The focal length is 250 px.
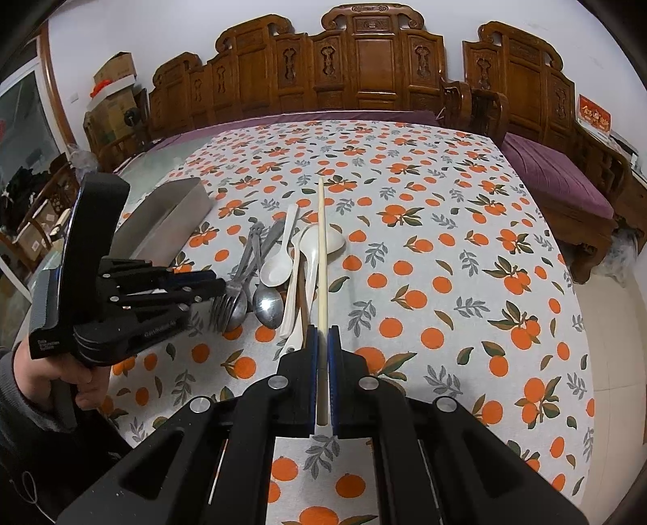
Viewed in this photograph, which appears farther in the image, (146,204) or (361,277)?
(146,204)

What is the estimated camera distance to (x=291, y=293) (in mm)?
235

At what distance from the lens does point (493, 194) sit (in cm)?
33.2

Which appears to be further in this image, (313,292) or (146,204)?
(146,204)

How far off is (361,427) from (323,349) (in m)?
0.05

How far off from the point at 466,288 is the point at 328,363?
0.626ft

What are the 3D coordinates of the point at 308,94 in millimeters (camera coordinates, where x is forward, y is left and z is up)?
(1126, 81, 906)

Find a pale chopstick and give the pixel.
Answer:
[322,250]

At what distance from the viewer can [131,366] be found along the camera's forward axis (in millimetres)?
200

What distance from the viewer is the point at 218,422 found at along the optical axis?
0.06 m

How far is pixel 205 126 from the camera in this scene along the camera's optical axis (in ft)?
4.56

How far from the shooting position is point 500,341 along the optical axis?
180 millimetres

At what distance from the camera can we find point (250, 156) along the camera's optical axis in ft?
1.68

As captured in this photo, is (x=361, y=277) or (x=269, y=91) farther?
(x=269, y=91)

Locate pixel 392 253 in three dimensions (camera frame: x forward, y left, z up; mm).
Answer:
(268, -76, 11)

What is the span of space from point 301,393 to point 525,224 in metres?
0.38

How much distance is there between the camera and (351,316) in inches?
8.72

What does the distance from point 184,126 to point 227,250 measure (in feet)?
5.71

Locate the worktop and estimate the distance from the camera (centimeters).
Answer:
(445, 226), 28.9 centimeters

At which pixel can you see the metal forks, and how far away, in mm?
(227, 303), 231 mm
